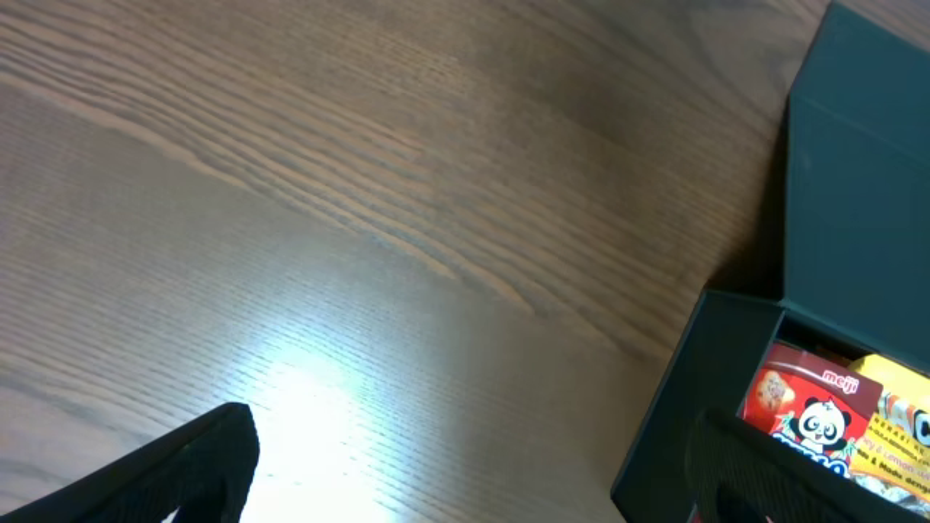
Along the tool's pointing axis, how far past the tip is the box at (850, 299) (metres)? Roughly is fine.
0.19 m
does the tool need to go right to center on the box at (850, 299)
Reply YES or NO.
YES
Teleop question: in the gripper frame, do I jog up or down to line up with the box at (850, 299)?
down
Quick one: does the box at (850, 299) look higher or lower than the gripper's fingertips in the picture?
higher
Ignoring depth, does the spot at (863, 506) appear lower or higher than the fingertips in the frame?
lower
